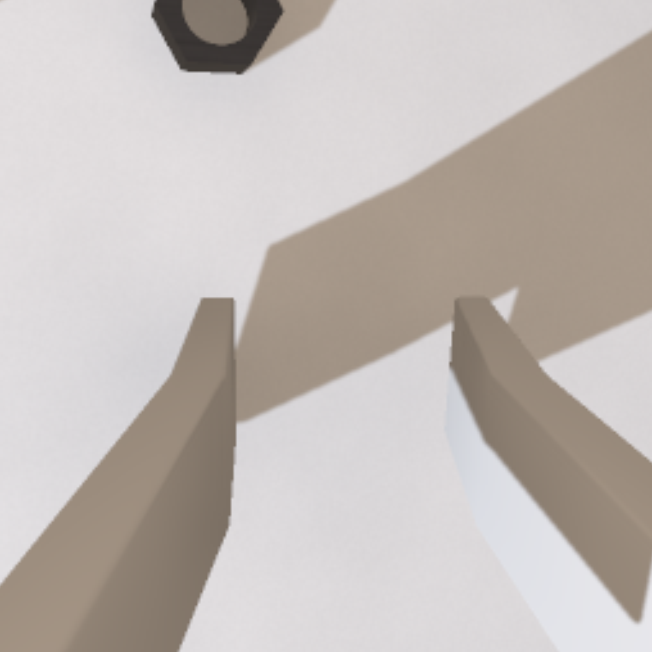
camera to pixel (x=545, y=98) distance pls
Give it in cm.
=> Approximately 13.5 centimeters
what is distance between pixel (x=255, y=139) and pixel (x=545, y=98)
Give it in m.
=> Approximately 0.049 meters
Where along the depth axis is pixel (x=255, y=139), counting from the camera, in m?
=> Approximately 0.123 meters
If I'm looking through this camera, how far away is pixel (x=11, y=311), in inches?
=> Approximately 4.6 inches
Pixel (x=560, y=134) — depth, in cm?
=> Approximately 13.6 centimeters
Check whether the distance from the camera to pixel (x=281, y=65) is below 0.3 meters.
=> Yes
